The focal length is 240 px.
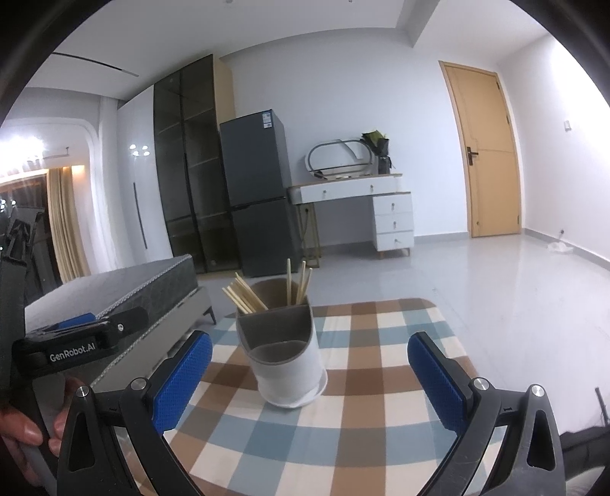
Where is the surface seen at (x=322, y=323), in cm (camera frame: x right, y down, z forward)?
(2.7, 14.0, 55.1)

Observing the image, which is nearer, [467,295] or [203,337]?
[203,337]

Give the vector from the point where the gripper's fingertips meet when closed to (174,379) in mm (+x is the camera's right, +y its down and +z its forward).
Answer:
(-54, 8, -57)

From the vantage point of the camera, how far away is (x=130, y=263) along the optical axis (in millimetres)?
2187

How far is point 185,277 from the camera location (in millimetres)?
1108

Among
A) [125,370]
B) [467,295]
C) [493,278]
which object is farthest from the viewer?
[493,278]

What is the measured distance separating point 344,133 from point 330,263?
51.12 inches

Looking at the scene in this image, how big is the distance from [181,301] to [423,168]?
2.394 metres

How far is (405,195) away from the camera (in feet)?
5.787

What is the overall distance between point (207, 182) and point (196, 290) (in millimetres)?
1187

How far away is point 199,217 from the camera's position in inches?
79.15

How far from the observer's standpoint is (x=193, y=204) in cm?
197.3

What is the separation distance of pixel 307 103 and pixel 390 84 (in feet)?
3.013

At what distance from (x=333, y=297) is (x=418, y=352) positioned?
1.389 m

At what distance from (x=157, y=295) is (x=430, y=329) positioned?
103.4 cm

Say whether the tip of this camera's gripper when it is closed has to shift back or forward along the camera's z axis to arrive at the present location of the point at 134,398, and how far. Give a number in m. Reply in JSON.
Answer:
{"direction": "back", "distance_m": 0.075}

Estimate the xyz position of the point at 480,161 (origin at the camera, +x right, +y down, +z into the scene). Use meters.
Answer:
(1.898, -1.157, 1.951)

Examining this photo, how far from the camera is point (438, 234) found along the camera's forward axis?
2.293 m

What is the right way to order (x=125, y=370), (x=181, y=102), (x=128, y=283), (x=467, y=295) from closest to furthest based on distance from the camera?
(x=125, y=370) < (x=128, y=283) < (x=467, y=295) < (x=181, y=102)

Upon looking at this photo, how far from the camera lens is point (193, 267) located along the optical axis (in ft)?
3.912

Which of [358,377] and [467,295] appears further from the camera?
[467,295]

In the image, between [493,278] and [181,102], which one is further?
[181,102]

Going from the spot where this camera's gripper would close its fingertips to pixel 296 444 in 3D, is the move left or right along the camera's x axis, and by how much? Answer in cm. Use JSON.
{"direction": "left", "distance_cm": 2.2}

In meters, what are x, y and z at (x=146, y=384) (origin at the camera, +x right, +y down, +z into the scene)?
(-0.061, 0.044, 0.063)

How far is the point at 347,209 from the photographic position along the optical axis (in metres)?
2.318

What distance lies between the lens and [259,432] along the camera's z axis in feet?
0.889

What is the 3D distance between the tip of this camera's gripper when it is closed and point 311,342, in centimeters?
18.4
